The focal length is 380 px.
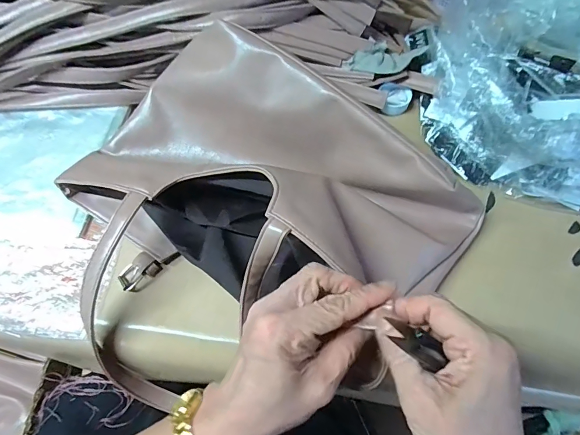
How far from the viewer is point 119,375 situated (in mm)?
398

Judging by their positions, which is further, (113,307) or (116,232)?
(113,307)

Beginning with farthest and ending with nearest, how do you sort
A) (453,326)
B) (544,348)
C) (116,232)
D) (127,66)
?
(127,66) → (544,348) → (116,232) → (453,326)

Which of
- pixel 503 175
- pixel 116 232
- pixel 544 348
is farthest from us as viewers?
pixel 503 175

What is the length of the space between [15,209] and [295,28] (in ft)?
1.305

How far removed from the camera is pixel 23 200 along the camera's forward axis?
42.0cm

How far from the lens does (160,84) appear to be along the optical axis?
0.424 metres

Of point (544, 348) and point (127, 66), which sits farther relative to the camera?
point (127, 66)

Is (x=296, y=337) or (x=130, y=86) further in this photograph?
(x=130, y=86)

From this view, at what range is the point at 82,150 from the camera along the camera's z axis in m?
0.446

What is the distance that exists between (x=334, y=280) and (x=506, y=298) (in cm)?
23.0

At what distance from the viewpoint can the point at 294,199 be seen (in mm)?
311

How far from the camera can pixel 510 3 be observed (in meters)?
0.433

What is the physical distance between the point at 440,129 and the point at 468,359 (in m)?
0.296

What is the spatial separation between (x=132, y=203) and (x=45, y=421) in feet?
0.927

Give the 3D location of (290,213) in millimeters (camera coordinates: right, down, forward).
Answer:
(0, -3, 297)

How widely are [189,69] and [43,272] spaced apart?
266mm

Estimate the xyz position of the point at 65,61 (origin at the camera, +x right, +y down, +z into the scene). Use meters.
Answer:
(-0.278, -0.193, 0.460)

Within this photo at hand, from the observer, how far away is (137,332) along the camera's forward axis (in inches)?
14.77

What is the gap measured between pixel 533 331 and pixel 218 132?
387mm

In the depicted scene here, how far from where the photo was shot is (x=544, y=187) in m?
0.393

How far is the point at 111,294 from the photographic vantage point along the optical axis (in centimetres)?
38.1

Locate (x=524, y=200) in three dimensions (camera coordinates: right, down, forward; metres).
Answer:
(0.255, -0.018, 0.409)
